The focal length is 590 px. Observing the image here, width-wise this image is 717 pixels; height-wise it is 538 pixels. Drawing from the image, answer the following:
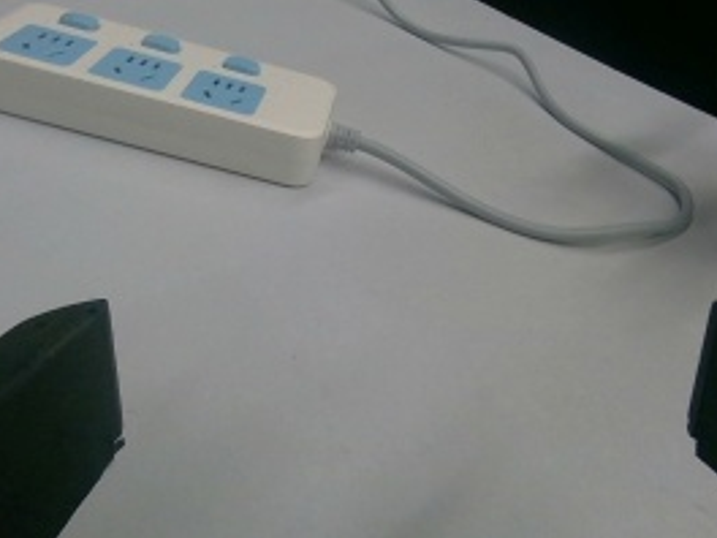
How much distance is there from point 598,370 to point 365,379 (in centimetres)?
10.3

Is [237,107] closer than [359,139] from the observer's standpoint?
Yes

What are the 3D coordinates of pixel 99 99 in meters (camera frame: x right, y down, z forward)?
(-0.116, -0.076, 0.262)

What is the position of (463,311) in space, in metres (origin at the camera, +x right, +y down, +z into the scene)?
(0.044, 0.018, 0.251)

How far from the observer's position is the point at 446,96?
42.1 centimetres

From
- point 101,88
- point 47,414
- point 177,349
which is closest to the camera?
point 47,414

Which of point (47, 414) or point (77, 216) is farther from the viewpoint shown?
point (77, 216)

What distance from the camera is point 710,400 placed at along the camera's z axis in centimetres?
8.3

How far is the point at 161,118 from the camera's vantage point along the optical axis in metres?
0.266

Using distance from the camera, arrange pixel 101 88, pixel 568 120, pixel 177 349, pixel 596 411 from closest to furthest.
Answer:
pixel 177 349 → pixel 596 411 → pixel 101 88 → pixel 568 120

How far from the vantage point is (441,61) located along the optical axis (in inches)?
18.44

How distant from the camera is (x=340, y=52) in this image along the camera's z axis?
0.433m

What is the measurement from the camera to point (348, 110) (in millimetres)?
367

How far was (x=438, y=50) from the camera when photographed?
0.484m

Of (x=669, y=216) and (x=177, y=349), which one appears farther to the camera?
(x=669, y=216)

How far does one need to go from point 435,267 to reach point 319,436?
0.109 meters

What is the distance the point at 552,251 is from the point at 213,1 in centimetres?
31.8

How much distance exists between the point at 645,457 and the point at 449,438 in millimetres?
76

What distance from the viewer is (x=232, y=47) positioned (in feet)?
1.296

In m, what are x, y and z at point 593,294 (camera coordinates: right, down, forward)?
(0.113, 0.012, 0.284)

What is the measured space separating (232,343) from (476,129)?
0.827 feet

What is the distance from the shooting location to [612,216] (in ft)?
1.147

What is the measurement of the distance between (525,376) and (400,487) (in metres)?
0.077
